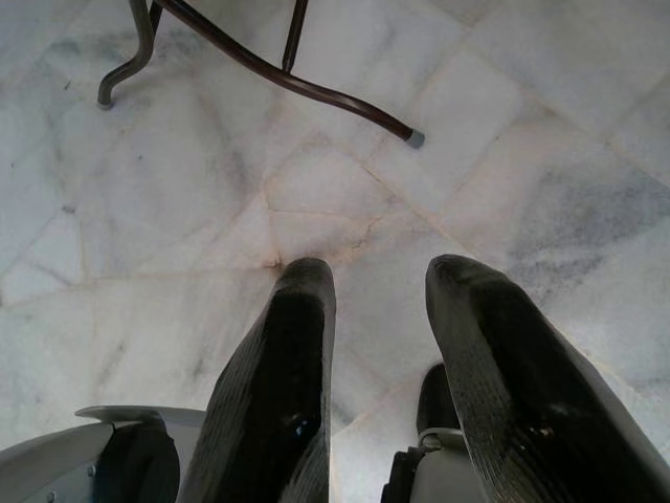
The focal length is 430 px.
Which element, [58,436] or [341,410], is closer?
[58,436]

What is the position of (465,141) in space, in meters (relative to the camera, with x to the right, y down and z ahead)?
(0.211, -0.169, 0.683)

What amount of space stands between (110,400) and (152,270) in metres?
0.241

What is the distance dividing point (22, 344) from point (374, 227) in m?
0.728

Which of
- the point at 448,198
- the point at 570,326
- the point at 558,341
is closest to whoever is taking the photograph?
the point at 558,341

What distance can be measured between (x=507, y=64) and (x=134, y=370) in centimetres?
82.9

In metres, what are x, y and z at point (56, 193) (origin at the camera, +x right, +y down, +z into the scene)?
(-0.584, -0.111, 0.877)

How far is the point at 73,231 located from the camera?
33.35 inches

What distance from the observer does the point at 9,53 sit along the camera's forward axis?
3.201 feet

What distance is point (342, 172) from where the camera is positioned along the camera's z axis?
2.363 ft

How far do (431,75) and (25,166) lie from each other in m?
0.866

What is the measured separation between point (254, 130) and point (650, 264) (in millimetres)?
669

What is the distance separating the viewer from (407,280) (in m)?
0.661

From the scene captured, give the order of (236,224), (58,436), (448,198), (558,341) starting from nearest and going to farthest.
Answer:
(558,341), (58,436), (448,198), (236,224)

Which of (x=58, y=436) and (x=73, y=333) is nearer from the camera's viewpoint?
(x=58, y=436)

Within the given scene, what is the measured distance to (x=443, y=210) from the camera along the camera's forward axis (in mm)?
670

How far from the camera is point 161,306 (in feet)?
2.483

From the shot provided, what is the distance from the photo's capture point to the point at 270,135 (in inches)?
30.31

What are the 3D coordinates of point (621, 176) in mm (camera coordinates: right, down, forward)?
(424, -103, 622)

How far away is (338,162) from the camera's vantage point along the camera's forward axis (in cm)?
72.6

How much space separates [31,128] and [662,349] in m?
1.233

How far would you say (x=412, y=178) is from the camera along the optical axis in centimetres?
69.1

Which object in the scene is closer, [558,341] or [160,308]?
[558,341]
